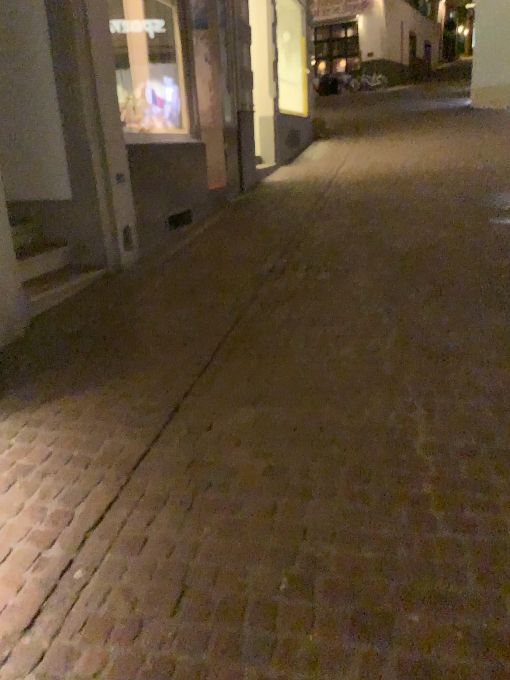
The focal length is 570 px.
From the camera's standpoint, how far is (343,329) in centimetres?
335

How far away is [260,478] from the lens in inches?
83.9

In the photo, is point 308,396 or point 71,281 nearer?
point 308,396

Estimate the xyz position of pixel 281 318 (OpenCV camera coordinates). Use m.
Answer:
(0.17, -0.09, 3.57)

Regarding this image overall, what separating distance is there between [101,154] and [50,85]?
59 cm

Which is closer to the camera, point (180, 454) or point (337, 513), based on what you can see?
point (337, 513)

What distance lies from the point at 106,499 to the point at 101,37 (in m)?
3.46

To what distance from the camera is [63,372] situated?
119 inches

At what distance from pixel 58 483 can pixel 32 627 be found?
0.65 meters

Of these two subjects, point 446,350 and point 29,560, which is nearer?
point 29,560

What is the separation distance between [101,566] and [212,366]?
138 centimetres

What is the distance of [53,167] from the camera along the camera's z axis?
4336 mm

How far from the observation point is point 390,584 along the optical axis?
1635 mm

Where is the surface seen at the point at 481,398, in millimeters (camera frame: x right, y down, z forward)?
(1006, 292, 2525)

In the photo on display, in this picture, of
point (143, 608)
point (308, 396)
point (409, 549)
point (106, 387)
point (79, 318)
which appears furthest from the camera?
point (79, 318)

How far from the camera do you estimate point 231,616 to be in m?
1.58

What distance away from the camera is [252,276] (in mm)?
4426

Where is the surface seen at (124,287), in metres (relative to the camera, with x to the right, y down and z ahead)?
(-0.97, -0.34, 4.29)

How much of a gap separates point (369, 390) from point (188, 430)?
0.86 m

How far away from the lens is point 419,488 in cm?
200

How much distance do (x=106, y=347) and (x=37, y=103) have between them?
2.15 m

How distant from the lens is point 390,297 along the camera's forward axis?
3.78 m

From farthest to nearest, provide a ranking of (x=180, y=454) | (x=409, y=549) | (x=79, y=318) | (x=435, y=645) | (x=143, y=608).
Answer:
(x=79, y=318) > (x=180, y=454) > (x=409, y=549) > (x=143, y=608) > (x=435, y=645)
